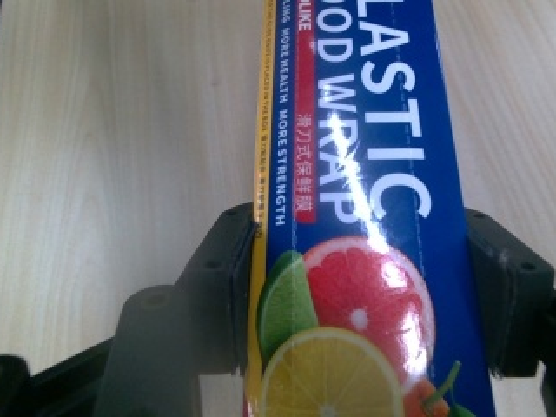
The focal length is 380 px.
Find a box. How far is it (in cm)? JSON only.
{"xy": [365, 339], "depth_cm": 7.0}
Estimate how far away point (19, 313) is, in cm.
19.0
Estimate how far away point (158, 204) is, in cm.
20.7
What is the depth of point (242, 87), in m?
0.23
